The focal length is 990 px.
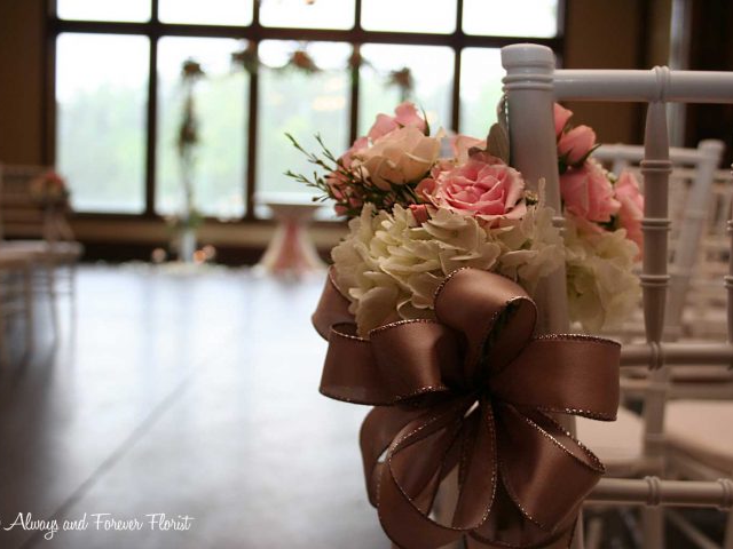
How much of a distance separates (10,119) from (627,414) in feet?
33.2

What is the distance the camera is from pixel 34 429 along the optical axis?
124 inches

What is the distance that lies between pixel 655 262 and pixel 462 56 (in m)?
10.3

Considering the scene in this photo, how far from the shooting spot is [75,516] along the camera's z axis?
2239 millimetres

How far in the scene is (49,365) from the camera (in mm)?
4318

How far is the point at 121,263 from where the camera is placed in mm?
10618

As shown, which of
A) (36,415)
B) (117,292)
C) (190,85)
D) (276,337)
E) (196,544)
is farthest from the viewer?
(190,85)

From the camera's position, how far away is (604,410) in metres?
0.73

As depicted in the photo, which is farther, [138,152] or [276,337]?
[138,152]

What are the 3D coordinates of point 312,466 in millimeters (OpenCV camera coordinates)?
(-152, 538, 2786)

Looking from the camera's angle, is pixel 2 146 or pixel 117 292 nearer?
pixel 117 292

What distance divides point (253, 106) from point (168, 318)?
5487 millimetres

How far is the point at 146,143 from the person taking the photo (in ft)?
36.5

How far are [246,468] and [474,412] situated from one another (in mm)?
2011

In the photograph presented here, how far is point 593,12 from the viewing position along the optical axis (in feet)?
35.3

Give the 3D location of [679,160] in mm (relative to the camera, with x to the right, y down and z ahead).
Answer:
(671, -244, 2115)

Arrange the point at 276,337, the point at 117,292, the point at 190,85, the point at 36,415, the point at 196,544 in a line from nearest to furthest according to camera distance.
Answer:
the point at 196,544, the point at 36,415, the point at 276,337, the point at 117,292, the point at 190,85

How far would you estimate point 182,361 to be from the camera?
445 centimetres

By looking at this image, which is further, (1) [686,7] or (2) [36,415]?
(1) [686,7]

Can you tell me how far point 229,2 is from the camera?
10.9 metres

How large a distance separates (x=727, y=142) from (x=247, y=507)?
22.9ft

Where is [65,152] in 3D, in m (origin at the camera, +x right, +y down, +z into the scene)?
(-3.41, -1.38, 11.32)

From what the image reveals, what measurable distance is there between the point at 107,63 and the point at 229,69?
1435 millimetres
